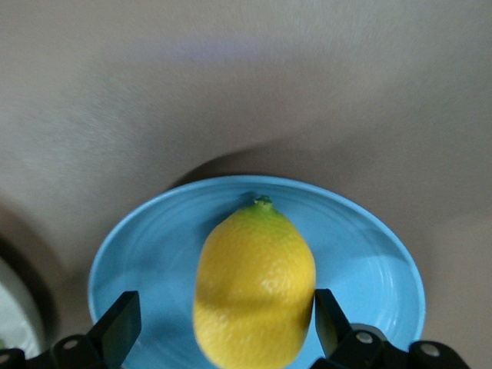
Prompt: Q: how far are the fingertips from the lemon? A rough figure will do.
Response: I'd put it at 4 cm.

